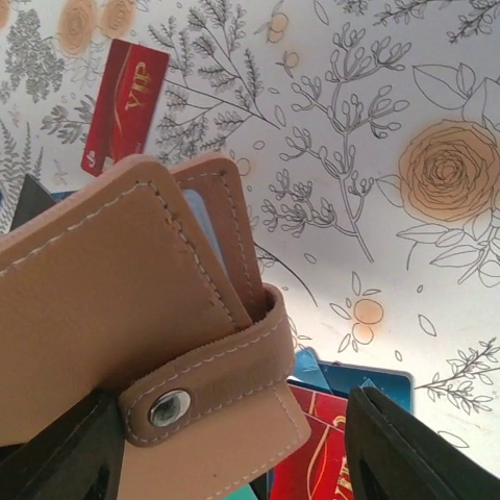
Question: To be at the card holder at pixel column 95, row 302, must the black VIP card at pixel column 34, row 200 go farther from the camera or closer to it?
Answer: closer

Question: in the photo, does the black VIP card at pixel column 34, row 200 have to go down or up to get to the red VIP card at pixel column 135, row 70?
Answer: up

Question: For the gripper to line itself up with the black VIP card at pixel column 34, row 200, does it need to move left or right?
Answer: left

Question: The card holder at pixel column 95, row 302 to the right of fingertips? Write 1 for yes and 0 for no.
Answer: 0

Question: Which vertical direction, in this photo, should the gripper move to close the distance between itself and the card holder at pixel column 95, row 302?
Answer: up

